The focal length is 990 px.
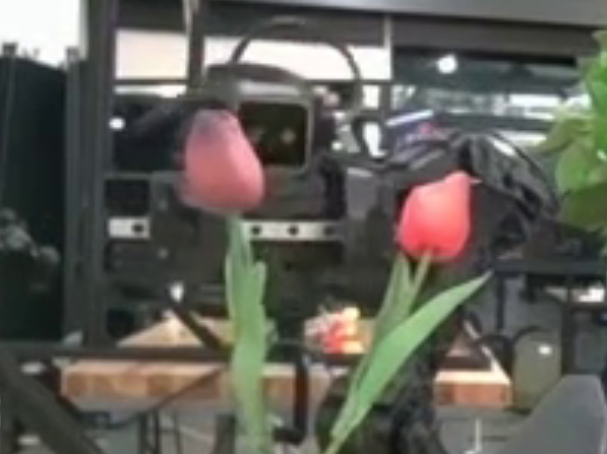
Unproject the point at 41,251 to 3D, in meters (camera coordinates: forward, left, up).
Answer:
(2.134, 0.498, -0.051)

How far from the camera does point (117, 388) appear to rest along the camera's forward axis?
1.78m

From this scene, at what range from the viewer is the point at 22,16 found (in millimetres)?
4213

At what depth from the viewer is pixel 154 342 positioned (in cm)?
207.7

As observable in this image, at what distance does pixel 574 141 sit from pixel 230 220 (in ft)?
0.66

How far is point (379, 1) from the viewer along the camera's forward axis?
471.3 cm

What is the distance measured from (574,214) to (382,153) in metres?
0.12

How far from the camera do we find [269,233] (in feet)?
1.88

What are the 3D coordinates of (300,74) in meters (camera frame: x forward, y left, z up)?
(0.648, -0.001, 0.096)

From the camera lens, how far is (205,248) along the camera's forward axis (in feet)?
1.84

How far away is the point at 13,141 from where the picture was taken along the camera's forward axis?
3.94 meters

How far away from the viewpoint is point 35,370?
73.12 inches

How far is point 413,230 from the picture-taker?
1.861 ft

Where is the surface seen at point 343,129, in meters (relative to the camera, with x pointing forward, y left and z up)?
(0.617, -0.026, 0.059)
